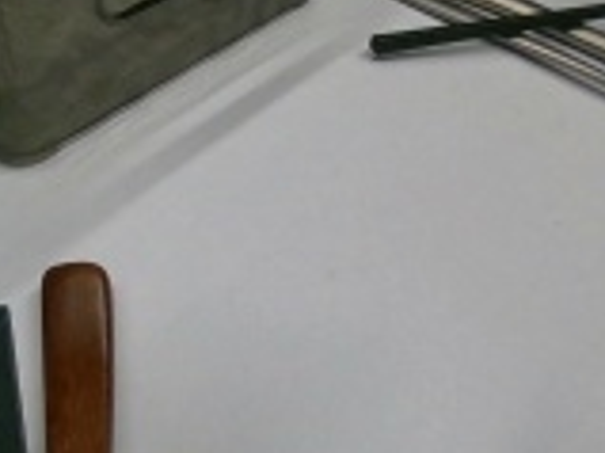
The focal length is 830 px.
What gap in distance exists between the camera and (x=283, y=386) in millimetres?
190

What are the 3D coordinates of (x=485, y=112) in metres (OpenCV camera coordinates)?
(0.063, -0.039, 0.282)

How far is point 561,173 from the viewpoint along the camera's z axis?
0.853 ft

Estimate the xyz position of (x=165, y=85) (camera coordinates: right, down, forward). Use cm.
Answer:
(-4.4, -4.5, 27.5)

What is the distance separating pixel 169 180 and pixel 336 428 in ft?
0.311

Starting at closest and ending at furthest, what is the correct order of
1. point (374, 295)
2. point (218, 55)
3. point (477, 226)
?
point (374, 295), point (477, 226), point (218, 55)

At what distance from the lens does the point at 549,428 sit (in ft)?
0.610

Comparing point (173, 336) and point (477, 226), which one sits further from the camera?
point (477, 226)

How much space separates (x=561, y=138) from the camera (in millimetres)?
274

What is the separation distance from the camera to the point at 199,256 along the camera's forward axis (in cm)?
21.9

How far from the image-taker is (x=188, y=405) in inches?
7.23

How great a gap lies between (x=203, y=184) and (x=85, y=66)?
0.046m

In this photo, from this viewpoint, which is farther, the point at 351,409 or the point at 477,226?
the point at 477,226

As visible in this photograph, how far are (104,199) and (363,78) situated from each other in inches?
4.16

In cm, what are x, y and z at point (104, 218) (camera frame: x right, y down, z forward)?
(-5.3, -0.2, 22.7)

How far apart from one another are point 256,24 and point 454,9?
0.272 feet

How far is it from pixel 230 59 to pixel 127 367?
5.40 inches

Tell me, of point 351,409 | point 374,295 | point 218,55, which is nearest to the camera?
point 351,409

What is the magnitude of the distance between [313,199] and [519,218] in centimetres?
6.1

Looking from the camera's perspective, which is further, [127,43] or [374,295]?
[127,43]

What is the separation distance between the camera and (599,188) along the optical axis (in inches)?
10.08

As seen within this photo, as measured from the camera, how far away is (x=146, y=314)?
8.00 inches

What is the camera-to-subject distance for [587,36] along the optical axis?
314 mm
